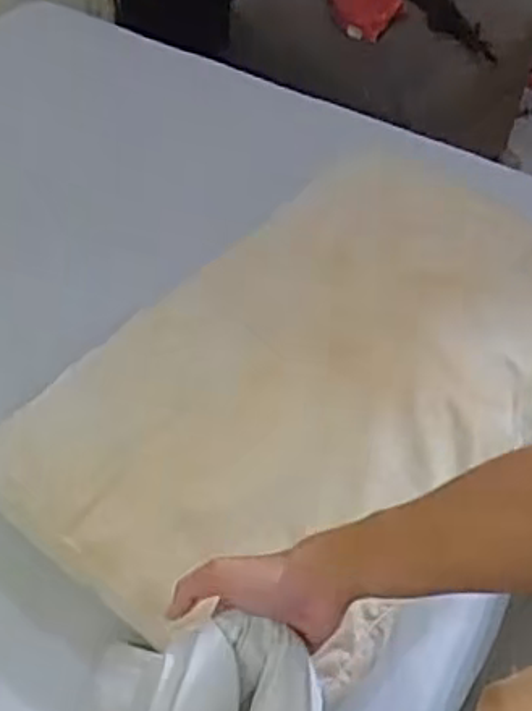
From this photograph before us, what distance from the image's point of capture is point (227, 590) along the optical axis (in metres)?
0.63

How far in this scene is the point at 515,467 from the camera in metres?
0.49

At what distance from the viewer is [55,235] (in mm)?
1629

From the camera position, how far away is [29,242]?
1636 mm

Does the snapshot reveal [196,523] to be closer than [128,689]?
No

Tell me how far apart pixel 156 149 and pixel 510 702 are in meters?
1.20

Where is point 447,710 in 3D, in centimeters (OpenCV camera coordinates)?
(17.2, 33.7, 82.3)

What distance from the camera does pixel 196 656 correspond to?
1.955ft

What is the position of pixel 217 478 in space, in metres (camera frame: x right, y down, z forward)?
(-0.046, 0.120, 0.866)

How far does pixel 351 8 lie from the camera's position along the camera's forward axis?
190.2 centimetres

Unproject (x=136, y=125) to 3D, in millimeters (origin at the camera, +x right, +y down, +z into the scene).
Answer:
(-203, -360, 1493)

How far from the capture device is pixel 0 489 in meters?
0.89

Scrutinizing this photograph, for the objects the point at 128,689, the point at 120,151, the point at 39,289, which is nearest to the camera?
the point at 128,689

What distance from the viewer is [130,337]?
92.5 centimetres

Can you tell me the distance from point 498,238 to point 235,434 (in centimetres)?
35.8

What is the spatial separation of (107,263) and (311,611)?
45.43 inches

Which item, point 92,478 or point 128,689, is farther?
point 92,478

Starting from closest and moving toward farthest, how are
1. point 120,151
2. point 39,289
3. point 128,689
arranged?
point 128,689 < point 120,151 < point 39,289

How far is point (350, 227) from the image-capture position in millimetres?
952

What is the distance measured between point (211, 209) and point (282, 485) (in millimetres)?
829

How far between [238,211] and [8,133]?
391mm

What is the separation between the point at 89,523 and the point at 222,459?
0.456 feet
